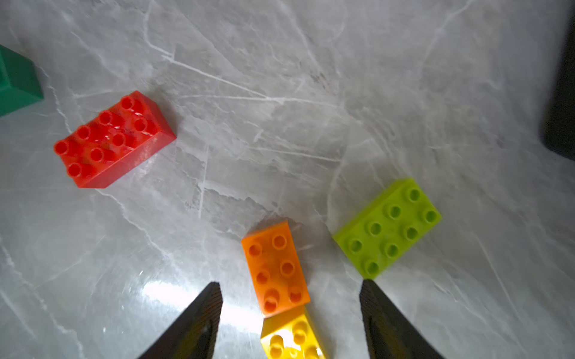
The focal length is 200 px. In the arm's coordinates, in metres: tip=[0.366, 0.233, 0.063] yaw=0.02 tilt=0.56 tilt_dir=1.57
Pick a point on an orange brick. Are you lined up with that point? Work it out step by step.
Orange brick: pixel (272, 258)
Spot straight below the gripper: (286, 270)
Error right in the image ≈ -0.009 m
Error up in the image ≈ 0.006 m
Image right, in the arm's axes = (cos(yaw), sin(yaw)) = (cos(0.02), sin(0.02)) = (1.000, 0.020)
Image up, in the arm's axes = (-sin(yaw), cos(yaw)) = (-0.020, 1.000)
Move = error right × image right + error up × image up = -0.009 × (1.000, 0.020) + 0.006 × (-0.020, 1.000) = (-0.009, 0.006) m
New position = tip + move = (0.366, 0.233) + (-0.009, 0.006) = (0.357, 0.239) m
Distance to move = √((-0.009)² + 0.006²) = 0.011 m
Lined up (within 0.02 m)? 0.011 < 0.02, so yes
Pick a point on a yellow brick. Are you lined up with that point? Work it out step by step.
Yellow brick: pixel (290, 340)
Spot straight below the gripper: (286, 270)
Error right in the image ≈ 0.003 m
Error up in the image ≈ -0.042 m
Image right, in the arm's axes = (cos(yaw), sin(yaw)) = (cos(0.02), sin(0.02)) = (1.000, 0.020)
Image up, in the arm's axes = (-sin(yaw), cos(yaw)) = (-0.020, 1.000)
Move = error right × image right + error up × image up = 0.003 × (1.000, 0.020) + (-0.042) × (-0.020, 1.000) = (0.004, -0.042) m
New position = tip + move = (0.366, 0.233) + (0.004, -0.042) = (0.370, 0.191) m
Distance to move = √(0.004² + (-0.042)²) = 0.042 m
Lined up (within 0.02 m)? 0.042 ≥ 0.02, so no
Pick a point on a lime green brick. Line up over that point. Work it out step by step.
Lime green brick: pixel (380, 234)
Spot straight below the gripper: (286, 270)
Error right in the image ≈ 0.060 m
Error up in the image ≈ 0.021 m
Image right, in the arm's axes = (cos(yaw), sin(yaw)) = (cos(0.02), sin(0.02)) = (1.000, 0.020)
Image up, in the arm's axes = (-sin(yaw), cos(yaw)) = (-0.020, 1.000)
Move = error right × image right + error up × image up = 0.060 × (1.000, 0.020) + 0.021 × (-0.020, 1.000) = (0.060, 0.022) m
New position = tip + move = (0.366, 0.233) + (0.060, 0.022) = (0.426, 0.255) m
Distance to move = √(0.060² + 0.022²) = 0.064 m
Lined up before moving (within 0.02 m)? 0.064 ≥ 0.02, so no
